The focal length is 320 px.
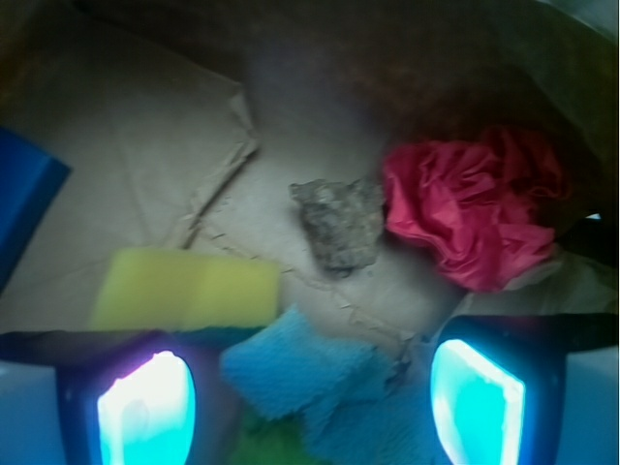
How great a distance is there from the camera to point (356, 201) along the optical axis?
0.111 meters

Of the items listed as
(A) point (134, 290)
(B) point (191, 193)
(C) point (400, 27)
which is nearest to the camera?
(A) point (134, 290)

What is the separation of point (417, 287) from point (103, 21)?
7.01 inches

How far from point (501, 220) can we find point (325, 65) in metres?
0.085

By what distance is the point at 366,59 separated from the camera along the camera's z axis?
0.375 feet

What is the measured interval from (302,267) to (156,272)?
0.067m

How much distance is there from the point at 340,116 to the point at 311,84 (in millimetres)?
18

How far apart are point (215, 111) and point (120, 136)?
0.041 m

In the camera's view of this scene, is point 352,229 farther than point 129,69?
No

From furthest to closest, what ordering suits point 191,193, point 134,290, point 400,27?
point 191,193 > point 400,27 > point 134,290

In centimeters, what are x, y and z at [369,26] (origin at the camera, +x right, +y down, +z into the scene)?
(2.5, -7.0, 10.2)

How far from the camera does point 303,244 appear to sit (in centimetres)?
13.5

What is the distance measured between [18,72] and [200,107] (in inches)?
3.11

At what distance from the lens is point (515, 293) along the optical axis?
134 millimetres

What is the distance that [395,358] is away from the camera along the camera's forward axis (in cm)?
13.1

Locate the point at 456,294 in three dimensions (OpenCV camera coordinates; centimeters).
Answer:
(7.1, 2.5, 13.8)

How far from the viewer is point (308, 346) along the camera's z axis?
0.101m

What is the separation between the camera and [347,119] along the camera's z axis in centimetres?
13.7

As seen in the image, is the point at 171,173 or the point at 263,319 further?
the point at 171,173

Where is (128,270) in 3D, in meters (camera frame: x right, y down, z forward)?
(-0.041, 0.008, 0.077)

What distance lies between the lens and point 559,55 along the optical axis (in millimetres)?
74

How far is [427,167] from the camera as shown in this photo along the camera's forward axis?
10.3 cm
